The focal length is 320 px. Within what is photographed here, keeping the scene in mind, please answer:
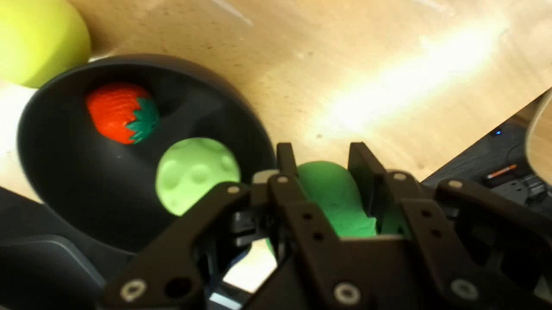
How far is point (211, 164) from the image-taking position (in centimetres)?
22.6

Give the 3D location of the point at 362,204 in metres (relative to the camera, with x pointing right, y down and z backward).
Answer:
(0.038, 0.021, -0.142)

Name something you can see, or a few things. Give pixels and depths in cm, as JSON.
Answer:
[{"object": "black bowl", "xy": [82, 185], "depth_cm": 24.4}, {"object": "green ball", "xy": [331, 197], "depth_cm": 14.0}]

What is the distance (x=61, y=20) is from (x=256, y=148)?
0.147 m

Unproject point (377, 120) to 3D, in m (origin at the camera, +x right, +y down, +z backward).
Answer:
(0.084, -0.030, -0.266)

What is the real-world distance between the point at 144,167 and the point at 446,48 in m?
0.264

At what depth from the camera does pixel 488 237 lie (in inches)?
4.31

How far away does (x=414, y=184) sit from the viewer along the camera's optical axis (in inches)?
4.68

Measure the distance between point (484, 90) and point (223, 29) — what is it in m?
0.211

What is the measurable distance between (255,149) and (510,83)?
212 mm

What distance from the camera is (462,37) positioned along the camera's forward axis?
23.4 cm

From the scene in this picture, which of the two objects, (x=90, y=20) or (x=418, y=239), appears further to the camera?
(x=90, y=20)

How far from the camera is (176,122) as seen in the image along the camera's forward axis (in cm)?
26.0

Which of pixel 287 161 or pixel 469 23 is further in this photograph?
pixel 469 23

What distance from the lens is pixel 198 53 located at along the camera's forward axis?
240mm

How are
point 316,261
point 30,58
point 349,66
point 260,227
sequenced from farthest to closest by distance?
point 349,66 → point 30,58 → point 260,227 → point 316,261

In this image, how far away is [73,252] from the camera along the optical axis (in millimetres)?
759

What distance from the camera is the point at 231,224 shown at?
0.372ft
